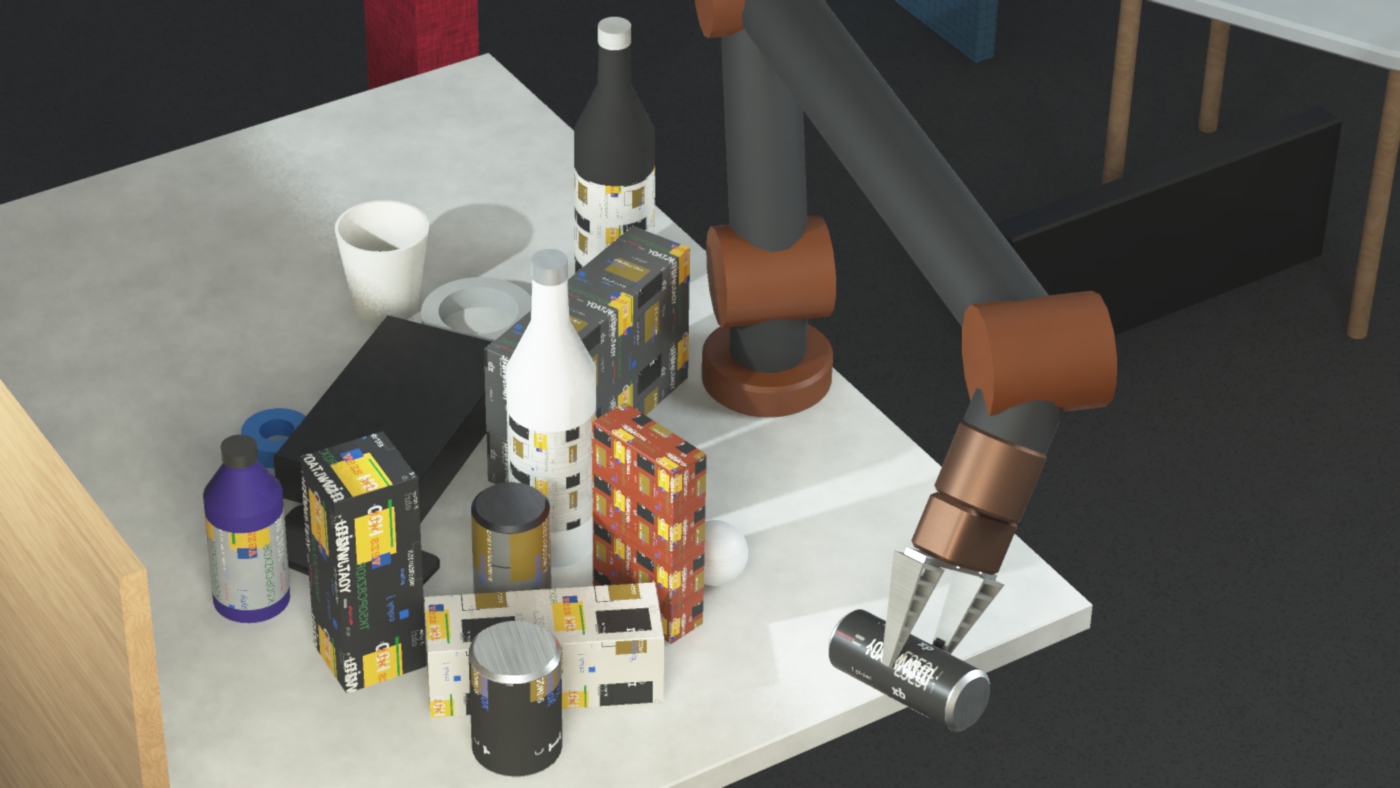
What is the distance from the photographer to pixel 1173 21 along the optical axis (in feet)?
17.455

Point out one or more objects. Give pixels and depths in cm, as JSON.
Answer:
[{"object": "cup", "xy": [383, 257], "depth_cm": 315.7}, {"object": "bottle", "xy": [246, 536], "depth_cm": 281.8}]

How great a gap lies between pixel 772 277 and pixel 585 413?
0.894 ft

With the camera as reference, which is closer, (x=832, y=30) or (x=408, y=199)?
(x=832, y=30)

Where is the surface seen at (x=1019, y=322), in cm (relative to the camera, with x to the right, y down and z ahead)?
(25.1, -5.6, 265.1)

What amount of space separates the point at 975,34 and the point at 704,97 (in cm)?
43.2

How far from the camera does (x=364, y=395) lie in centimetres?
305.3

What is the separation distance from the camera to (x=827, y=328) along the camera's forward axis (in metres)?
4.655

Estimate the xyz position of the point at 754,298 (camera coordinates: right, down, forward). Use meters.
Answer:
(0.049, -0.086, 3.041)

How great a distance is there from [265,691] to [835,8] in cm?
273.0

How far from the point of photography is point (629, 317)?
3016mm

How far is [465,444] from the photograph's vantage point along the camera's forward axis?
3.042 meters

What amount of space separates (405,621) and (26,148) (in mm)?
2377

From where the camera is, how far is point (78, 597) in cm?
237.2

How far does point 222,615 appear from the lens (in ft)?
9.454

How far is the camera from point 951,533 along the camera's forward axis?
266.5cm

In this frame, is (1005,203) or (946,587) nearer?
(946,587)

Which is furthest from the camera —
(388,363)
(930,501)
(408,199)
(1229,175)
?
(1229,175)
